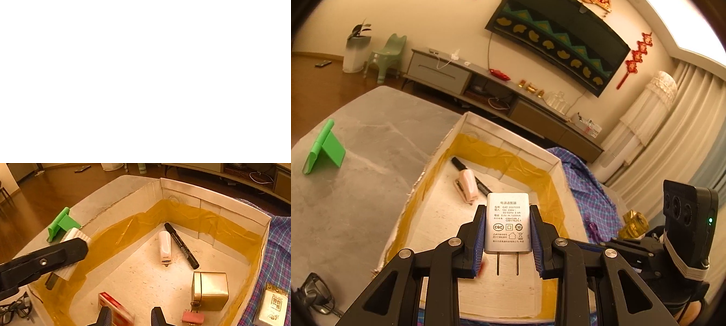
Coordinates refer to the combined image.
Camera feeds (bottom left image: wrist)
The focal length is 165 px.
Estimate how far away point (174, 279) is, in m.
0.282
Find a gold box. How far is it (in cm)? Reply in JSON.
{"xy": [210, 291], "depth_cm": 20.5}
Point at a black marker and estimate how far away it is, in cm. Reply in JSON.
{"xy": [182, 245], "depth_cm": 30.8}
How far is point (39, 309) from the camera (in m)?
0.162
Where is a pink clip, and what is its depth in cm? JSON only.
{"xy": [194, 317], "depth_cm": 21.4}
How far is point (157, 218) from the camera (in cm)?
34.1
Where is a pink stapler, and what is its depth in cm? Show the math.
Pixel: (165, 247)
Edges: (163, 230), (167, 265)
Size in the image = sqrt((167 - 163)^2 + (265 - 230)^2) = 35 px
Physical size ≈ 6.6 cm
Depth = focal length * physical size / size in the image = 165 * 6.6 / 35 = 31.1 cm
